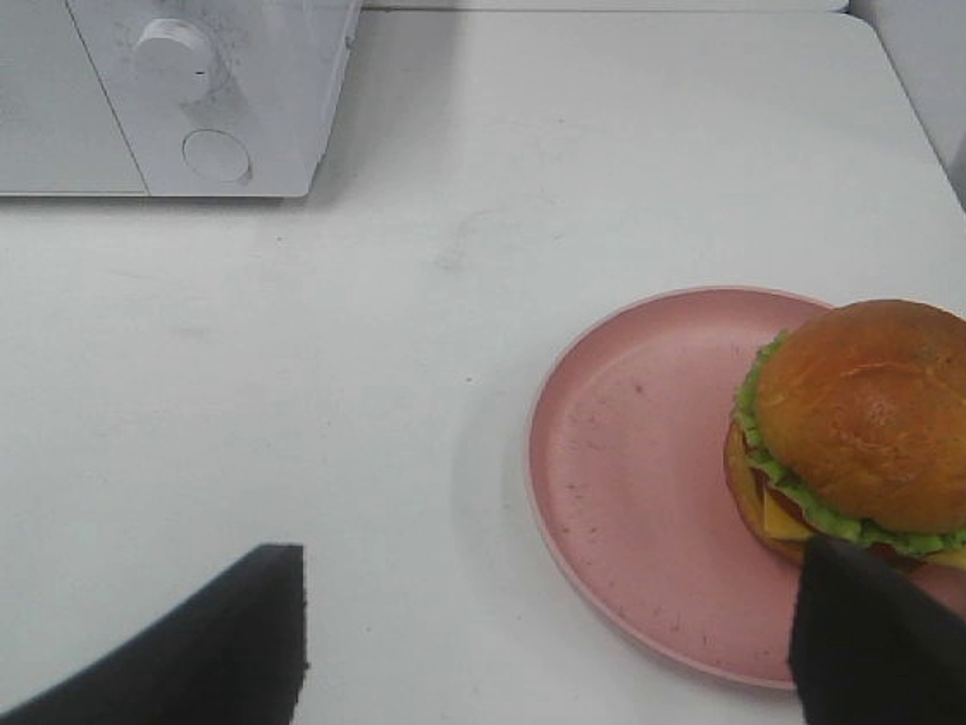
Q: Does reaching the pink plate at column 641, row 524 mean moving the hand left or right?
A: Right
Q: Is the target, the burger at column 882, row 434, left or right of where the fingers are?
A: Right
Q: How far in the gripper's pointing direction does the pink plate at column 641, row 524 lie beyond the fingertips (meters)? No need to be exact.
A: Around 0.24 m
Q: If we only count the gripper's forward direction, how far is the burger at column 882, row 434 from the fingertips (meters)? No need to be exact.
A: Around 0.18 m
